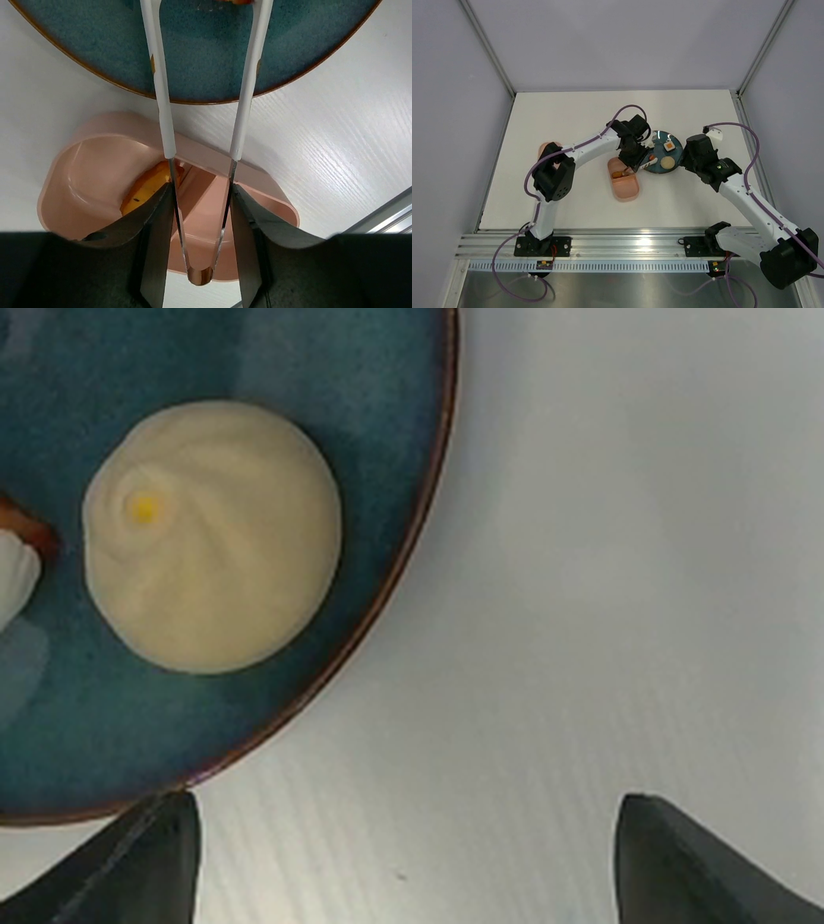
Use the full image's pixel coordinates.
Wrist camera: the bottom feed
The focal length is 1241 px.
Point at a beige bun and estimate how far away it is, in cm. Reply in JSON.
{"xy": [212, 533], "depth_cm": 24.6}
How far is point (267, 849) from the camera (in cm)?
30.1
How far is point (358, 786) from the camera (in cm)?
29.5
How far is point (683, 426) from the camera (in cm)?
27.3
